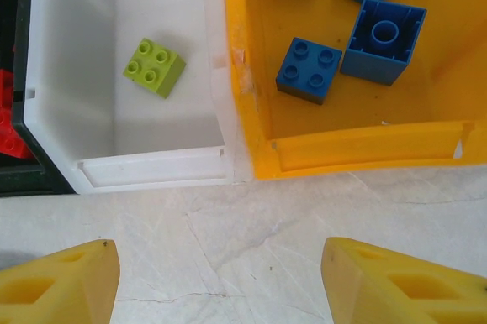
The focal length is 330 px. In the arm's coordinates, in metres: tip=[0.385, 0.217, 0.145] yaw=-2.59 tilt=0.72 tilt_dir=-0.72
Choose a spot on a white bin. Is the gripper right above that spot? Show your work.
White bin: pixel (150, 164)
Going straight down, the gripper lands at: (268, 228)
Offset right in the picture ≈ -0.064 m
Offset up in the picture ≈ 0.039 m
Picture right, in the arm's axes = (cos(yaw), sin(yaw)) = (cos(-2.59), sin(-2.59)) = (-0.852, -0.524)
Picture up, in the arm's axes = (-sin(yaw), cos(yaw)) = (0.524, -0.852)
Move = offset right · picture right + offset up · picture up = -0.064 · (-0.852, -0.524) + 0.039 · (0.524, -0.852) = (0.075, 0.000) m
Target = tip + move = (0.385, 0.217) + (0.075, 0.000) = (0.460, 0.217) m
Distance to move = √(0.075² + 0.000²) = 0.075 m
Lined up (within 0.02 m)? 0.075 ≥ 0.02, so no
